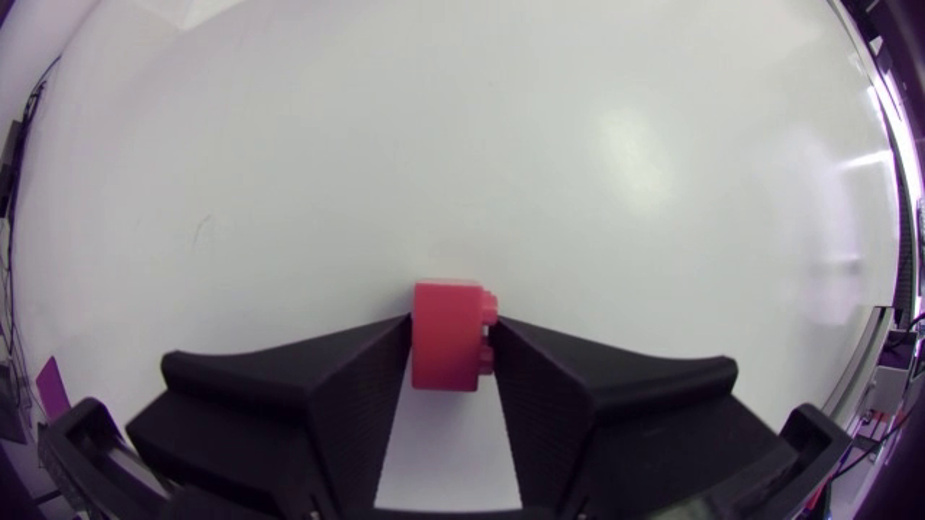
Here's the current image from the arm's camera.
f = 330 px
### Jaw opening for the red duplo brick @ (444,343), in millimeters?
I'd say 23 mm.

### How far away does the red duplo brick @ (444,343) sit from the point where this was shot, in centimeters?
The camera is 9.4 cm from the red duplo brick @ (444,343).

